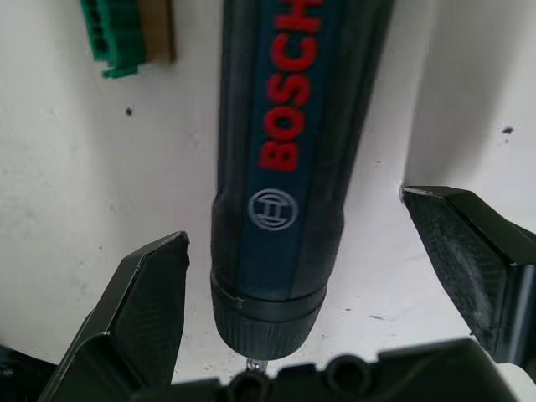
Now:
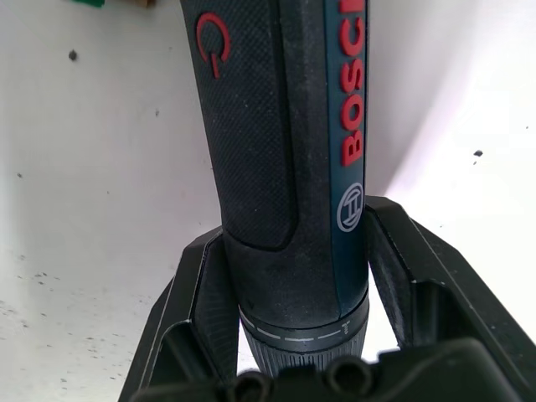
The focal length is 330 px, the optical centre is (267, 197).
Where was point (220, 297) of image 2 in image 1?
on the gripper
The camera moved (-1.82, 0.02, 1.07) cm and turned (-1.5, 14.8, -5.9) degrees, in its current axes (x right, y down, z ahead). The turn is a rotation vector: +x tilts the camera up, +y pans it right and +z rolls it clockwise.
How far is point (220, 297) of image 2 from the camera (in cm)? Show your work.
In image 1: it moves with the camera, so can't triangulate
Depth ~ 7.9 cm
